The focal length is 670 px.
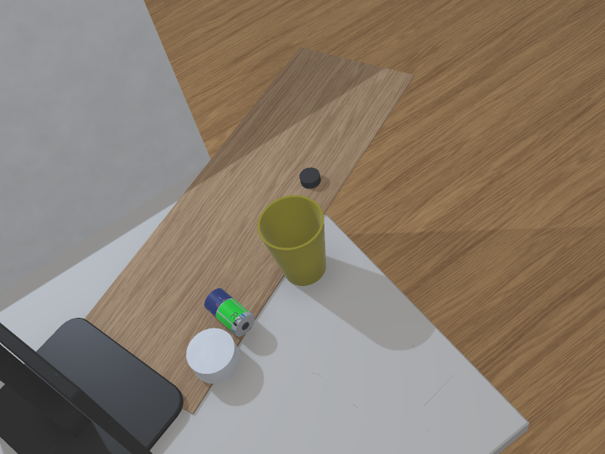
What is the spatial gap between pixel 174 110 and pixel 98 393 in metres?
0.727

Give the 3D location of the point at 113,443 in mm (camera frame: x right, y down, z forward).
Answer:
(-221, 252, 782)

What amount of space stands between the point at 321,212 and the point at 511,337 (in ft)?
2.916

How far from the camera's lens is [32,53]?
3.763ft

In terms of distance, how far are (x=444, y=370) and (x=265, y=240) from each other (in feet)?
0.848

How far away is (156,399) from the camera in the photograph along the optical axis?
80.6 centimetres

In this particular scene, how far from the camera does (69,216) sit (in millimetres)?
1412

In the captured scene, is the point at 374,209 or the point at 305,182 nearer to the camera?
the point at 305,182

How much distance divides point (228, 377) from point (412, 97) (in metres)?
1.407

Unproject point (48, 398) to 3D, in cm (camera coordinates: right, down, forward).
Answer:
(-27.5, 18.5, 72.6)

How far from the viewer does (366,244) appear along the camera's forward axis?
1745 millimetres

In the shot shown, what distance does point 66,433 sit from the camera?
0.800m

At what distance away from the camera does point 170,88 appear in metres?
1.357

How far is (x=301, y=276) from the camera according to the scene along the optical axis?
0.851 meters

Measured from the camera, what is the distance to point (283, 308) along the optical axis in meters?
0.864
